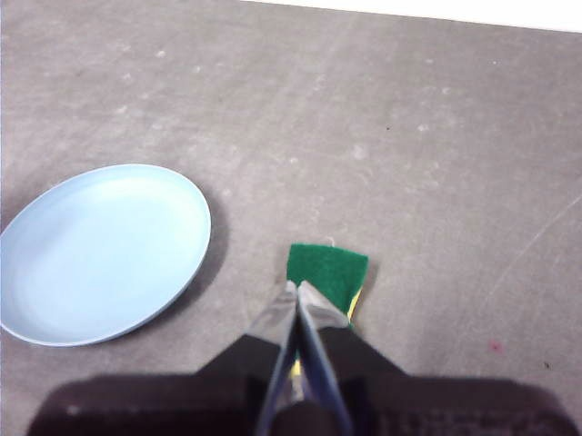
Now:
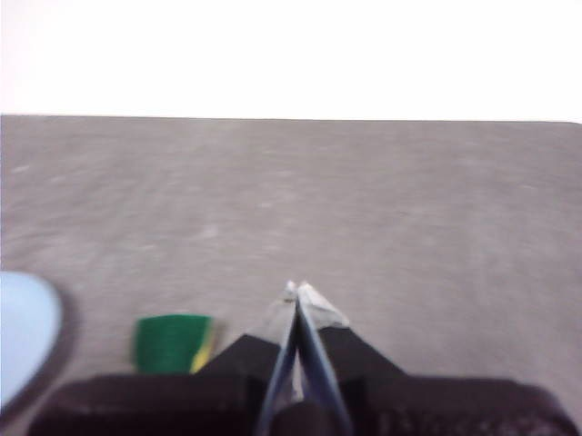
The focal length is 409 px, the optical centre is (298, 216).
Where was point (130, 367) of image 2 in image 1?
[280, 290]
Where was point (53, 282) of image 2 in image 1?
[199, 184]
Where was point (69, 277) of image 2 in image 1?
[215, 181]
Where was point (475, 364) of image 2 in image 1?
out of view
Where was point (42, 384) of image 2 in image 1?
[195, 289]
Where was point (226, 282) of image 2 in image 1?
[379, 215]
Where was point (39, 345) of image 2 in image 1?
[193, 250]
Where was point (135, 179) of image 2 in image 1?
[277, 79]
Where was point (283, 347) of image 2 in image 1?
on the gripper
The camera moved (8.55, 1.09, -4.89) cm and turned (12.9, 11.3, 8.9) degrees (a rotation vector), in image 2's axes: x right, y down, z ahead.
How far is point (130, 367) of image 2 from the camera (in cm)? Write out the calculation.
Match in image 1: (280, 290)
Lens distortion: small
Corrected for the turn = (280, 290) rotated by (-12.9, -11.3, -8.9) degrees = (214, 403)
Parallax in x = 214 - 130 = 84 px
Pixels from centre = 214 - 298 = -84 px
Depth = (focal length * move right - pixels from centre * move ahead) / parallax = (409 * 8.55 - (-84) * (-4.89)) / 84 = (3496.95 - 410.76) / 84 = 3086.19 / 84 = 36.7 cm
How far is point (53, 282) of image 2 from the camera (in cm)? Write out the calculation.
Match in image 1: (199, 184)
Lens distortion: small
Corrected for the turn = (199, 184) rotated by (-12.9, -11.3, -8.9) degrees = (110, 301)
Parallax in x = 110 - 53 = 57 px
Pixels from centre = 110 - 298 = -188 px
Depth = (focal length * move right - pixels from centre * move ahead) / parallax = (409 * 8.55 - (-188) * (-4.89)) / 57 = (3496.95 - 919.32) / 57 = 2577.63 / 57 = 45.2 cm
